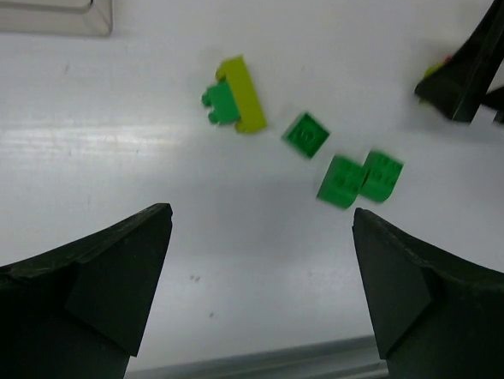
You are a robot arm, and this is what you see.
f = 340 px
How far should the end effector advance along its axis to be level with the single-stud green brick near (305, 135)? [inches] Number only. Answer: 6
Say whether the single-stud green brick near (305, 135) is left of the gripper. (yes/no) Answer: no
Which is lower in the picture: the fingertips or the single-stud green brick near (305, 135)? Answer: the fingertips
